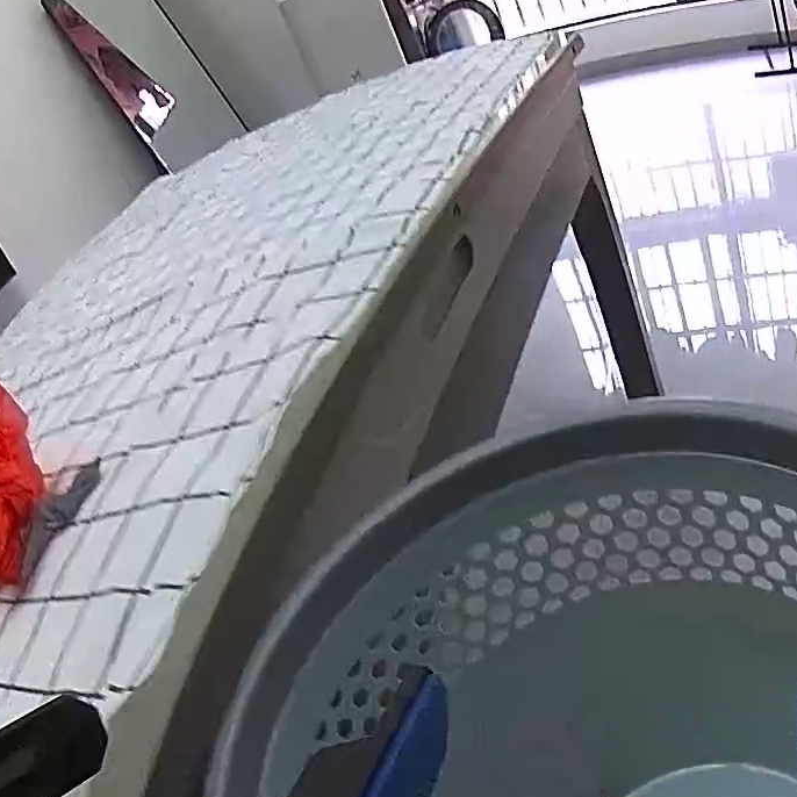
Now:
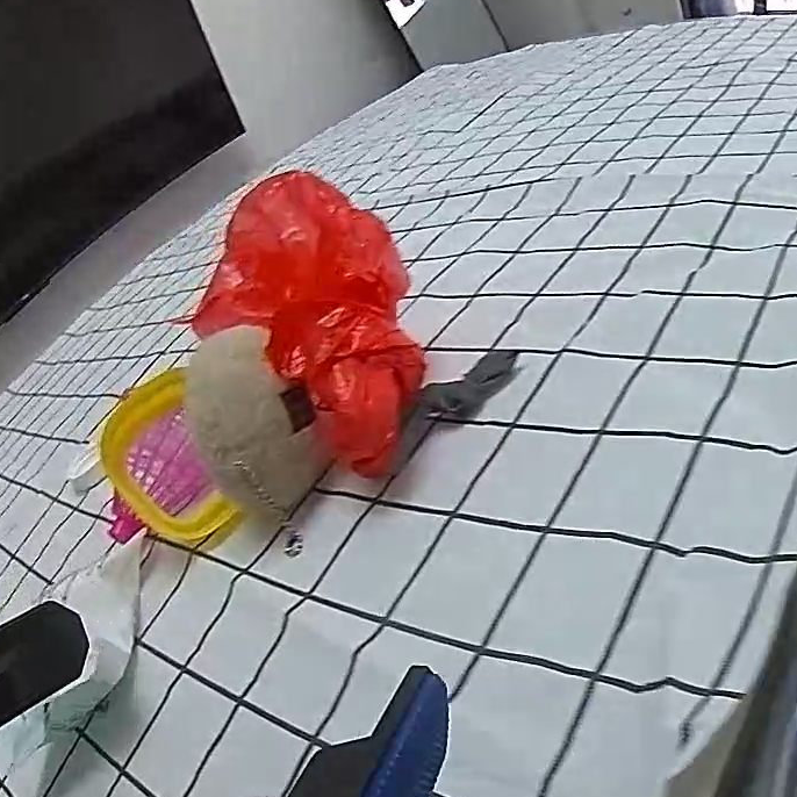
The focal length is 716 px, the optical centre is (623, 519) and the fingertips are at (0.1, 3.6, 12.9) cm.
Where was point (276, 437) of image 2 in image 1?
out of view
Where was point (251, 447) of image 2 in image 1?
out of view
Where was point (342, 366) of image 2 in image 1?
out of view
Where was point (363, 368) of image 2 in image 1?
out of view
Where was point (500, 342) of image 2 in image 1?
[97, 453]
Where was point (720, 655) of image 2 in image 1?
[140, 662]
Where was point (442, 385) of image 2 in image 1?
[47, 501]
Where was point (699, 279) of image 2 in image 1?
[233, 356]
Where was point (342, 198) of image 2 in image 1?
out of view
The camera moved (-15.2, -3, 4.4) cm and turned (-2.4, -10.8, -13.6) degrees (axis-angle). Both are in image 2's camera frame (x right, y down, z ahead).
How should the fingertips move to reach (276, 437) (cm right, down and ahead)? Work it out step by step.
Same point in image 1: out of view, so can't triangulate
Estimated depth ≈ 24.1 cm
Right of the camera ≈ -12.8 cm
Down from the camera ≈ -3.1 cm
From the fingertips = (right, down, depth) − fingertips = (-12.8, -3.1, 24.1) − (0.1, 3.6, 12.9) = (-12.9, -6.7, 11.2) cm
Would the fingertips close on that exact spot? no
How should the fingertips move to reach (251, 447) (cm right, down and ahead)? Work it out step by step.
Same point in image 1: out of view, so can't triangulate
Estimated depth ≈ 23.4 cm
Right of the camera ≈ -13.5 cm
Down from the camera ≈ -2.6 cm
From the fingertips = (right, down, depth) − fingertips = (-13.5, -2.6, 23.4) − (0.1, 3.6, 12.9) = (-13.6, -6.2, 10.5) cm
Would the fingertips close on that exact spot? no
